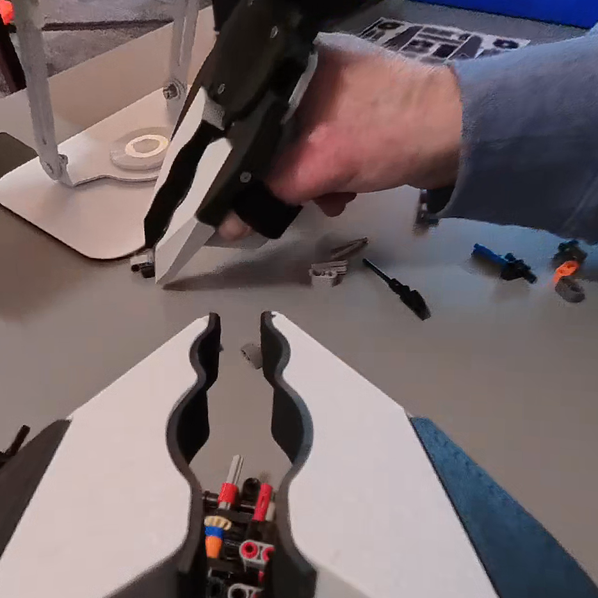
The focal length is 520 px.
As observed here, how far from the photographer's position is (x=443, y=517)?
7.4cm

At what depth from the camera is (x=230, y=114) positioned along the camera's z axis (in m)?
0.265

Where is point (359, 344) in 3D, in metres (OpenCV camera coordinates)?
(0.032, 0.028, 0.293)

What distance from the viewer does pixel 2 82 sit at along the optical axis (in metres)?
2.501

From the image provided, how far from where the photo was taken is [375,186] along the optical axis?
287 mm

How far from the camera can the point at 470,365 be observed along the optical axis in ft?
0.927

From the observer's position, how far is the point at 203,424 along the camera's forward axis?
0.104 metres

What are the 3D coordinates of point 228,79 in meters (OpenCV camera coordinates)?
(-0.038, -0.107, 0.275)

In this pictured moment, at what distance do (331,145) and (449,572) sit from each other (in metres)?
0.232

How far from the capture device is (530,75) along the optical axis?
0.264m

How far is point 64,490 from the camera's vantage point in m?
0.073

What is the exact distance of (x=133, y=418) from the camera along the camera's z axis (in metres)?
0.089

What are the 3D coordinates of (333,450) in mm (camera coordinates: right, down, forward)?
(5, 26, 86)
